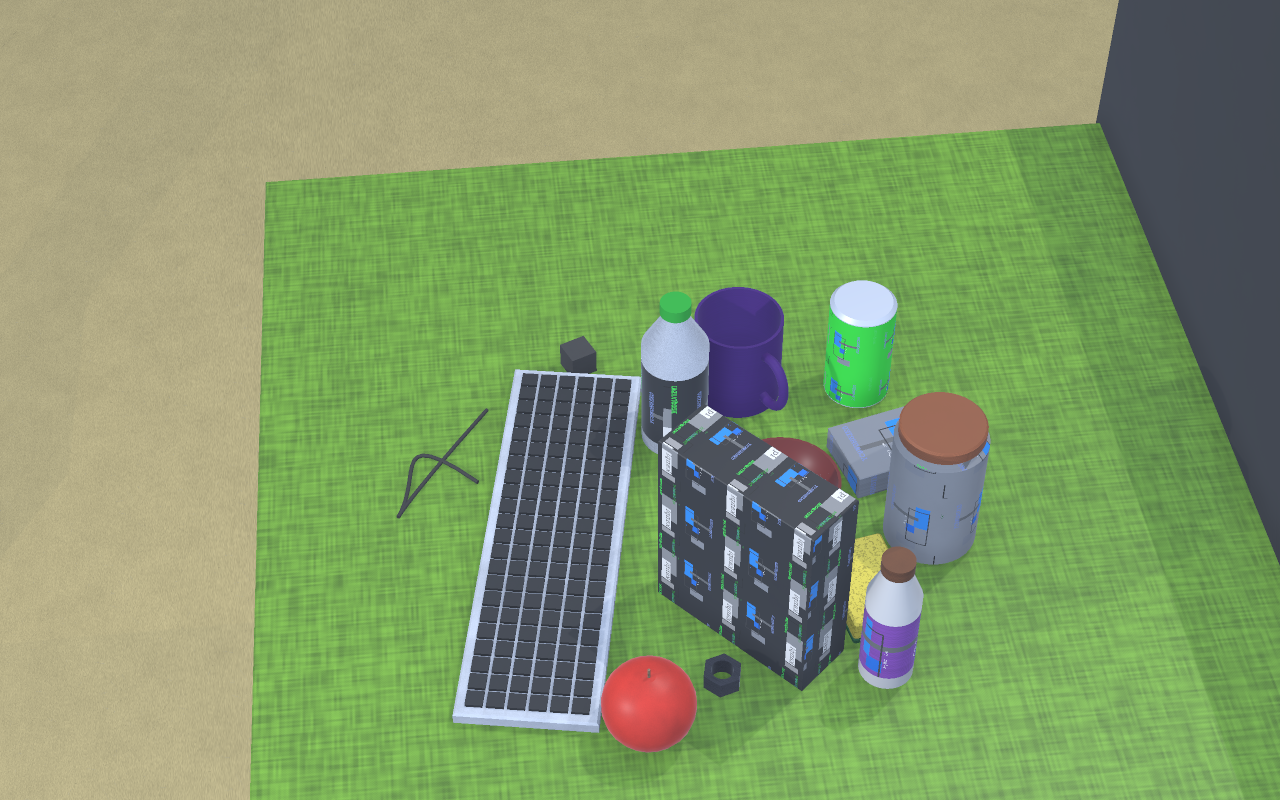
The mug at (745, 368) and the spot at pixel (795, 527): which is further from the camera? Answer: mug at (745, 368)
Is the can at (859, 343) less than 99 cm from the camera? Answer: No
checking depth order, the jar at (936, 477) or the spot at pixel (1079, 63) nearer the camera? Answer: jar at (936, 477)
